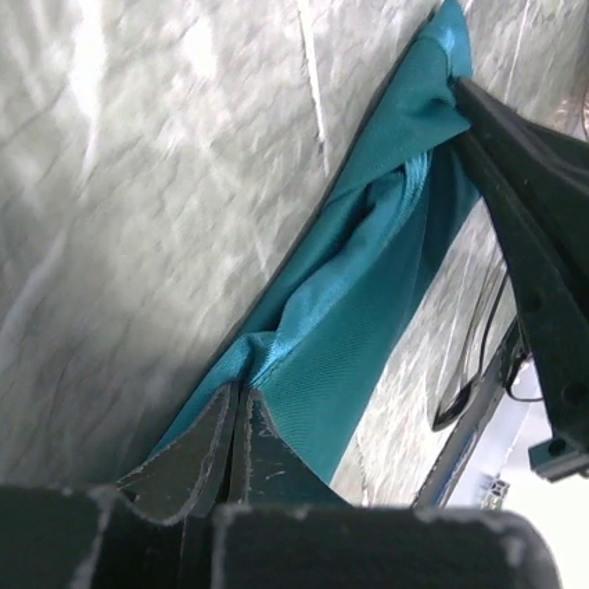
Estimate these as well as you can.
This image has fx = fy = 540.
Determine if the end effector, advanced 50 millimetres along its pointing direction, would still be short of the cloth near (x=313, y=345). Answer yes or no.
No
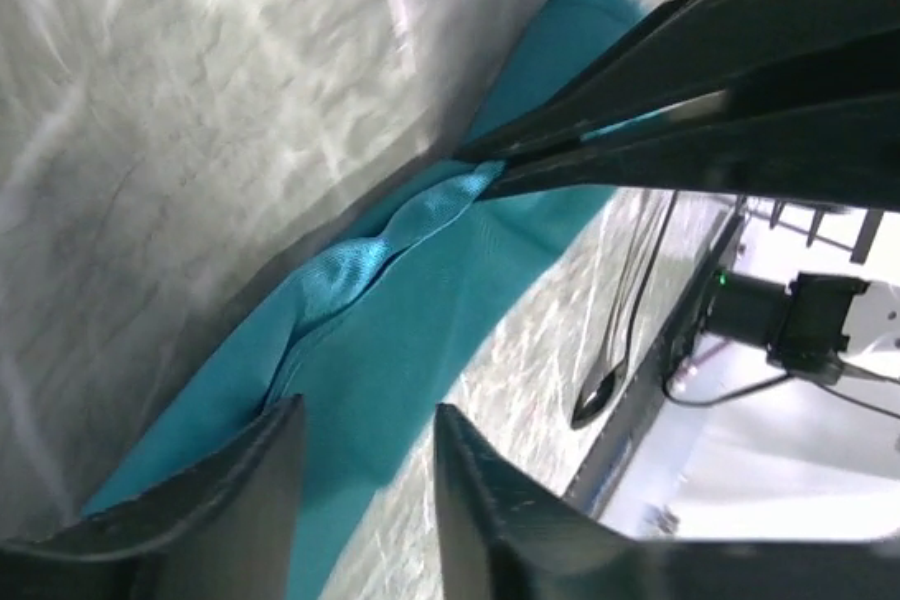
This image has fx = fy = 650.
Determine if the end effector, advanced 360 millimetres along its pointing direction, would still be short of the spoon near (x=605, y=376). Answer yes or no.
No
